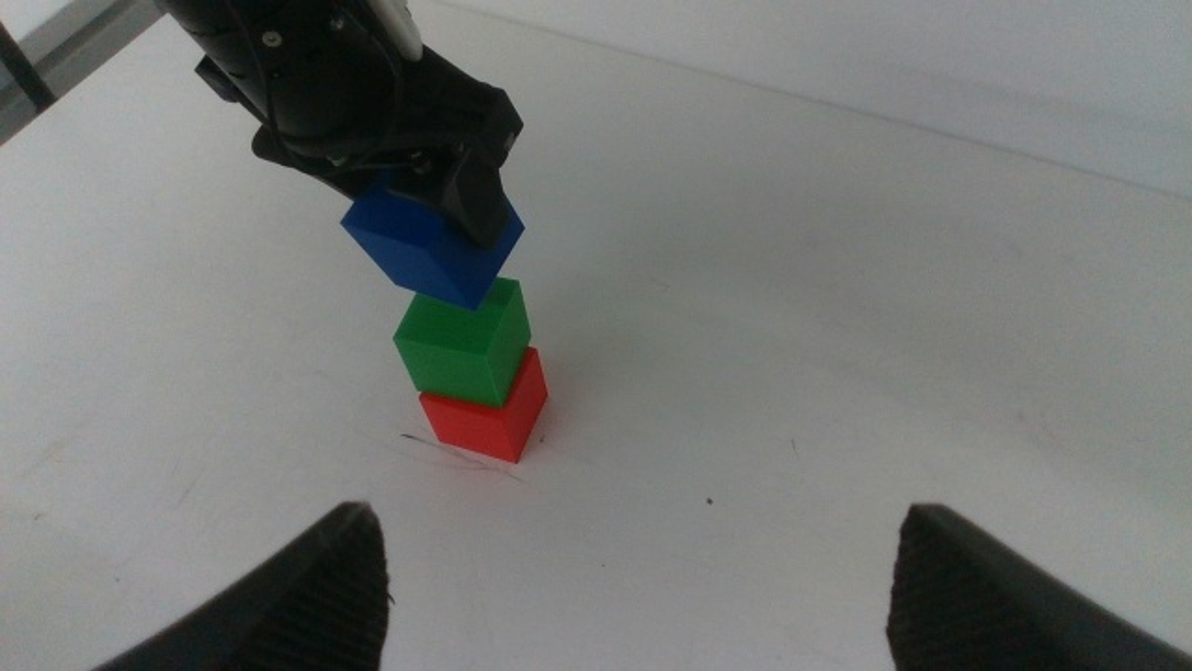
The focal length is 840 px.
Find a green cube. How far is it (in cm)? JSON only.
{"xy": [460, 345], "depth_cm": 40.6}
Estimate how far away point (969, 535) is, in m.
0.104
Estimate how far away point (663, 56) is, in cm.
68.2
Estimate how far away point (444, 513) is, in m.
0.465
